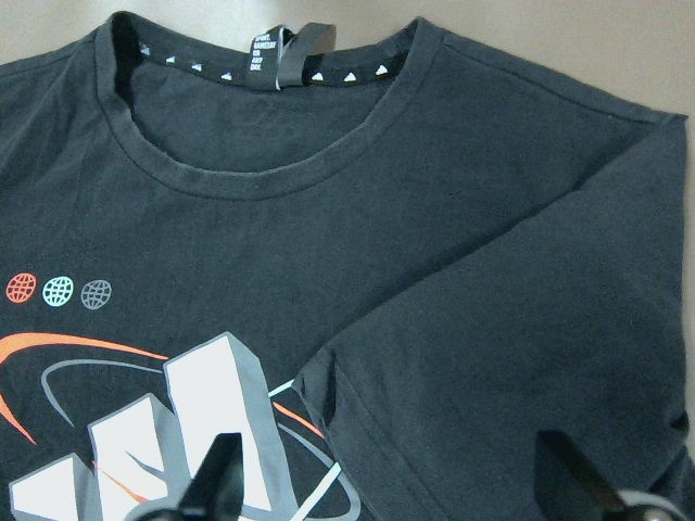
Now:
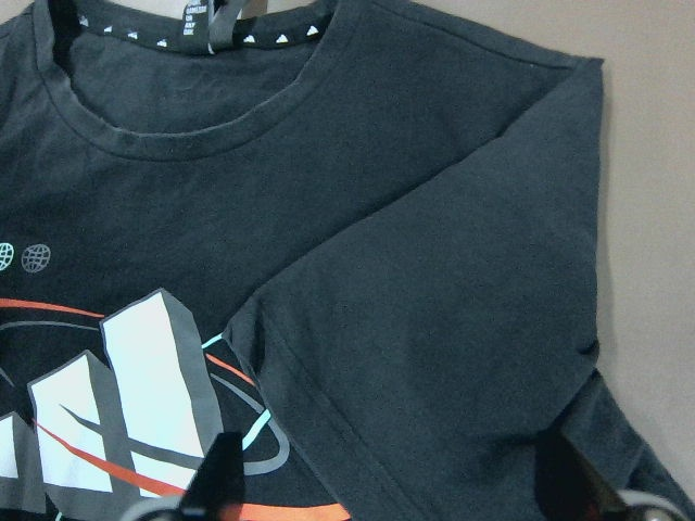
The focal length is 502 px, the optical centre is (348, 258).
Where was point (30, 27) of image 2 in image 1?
[92, 55]
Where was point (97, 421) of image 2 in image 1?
[160, 468]
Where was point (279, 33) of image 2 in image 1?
[347, 71]
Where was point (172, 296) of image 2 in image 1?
[238, 341]
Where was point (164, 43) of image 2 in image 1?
[229, 77]
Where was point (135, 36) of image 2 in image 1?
[198, 68]
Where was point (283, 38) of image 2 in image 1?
[352, 76]
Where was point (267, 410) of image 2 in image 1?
[337, 465]
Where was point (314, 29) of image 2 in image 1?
[383, 69]
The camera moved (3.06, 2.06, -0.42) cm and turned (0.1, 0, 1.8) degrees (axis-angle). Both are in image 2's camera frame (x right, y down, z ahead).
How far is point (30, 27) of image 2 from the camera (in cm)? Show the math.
Same point in image 1: (92, 55)
Lens distortion: small
With the camera's turn undone = (92, 55) rotated by (-0.1, 0, -1.8) degrees = (86, 64)
Disparity in x = 86 - 30 = 56 px
Pixels from centre = 86 - 348 = -262 px
Depth = (focal length · move right - pixels from centre · move ahead) / disparity = (502 · 3.06 - (-262) · (-0.42)) / 56 = (1536.12 - 110.04) / 56 = 1426.08 / 56 = 25.5 cm
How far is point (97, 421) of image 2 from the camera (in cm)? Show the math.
Same point in image 1: (160, 468)
Lens distortion: small
With the camera's turn undone = (160, 468) rotated by (-0.1, 0, -1.8) degrees = (167, 475)
Disparity in x = 167 - 97 = 70 px
Pixels from centre = 167 - 348 = -181 px
Depth = (focal length · move right - pixels from centre · move ahead) / disparity = (502 · 3.06 - (-181) · (-0.42)) / 70 = (1536.12 - 76.02) / 70 = 1460.1 / 70 = 20.9 cm
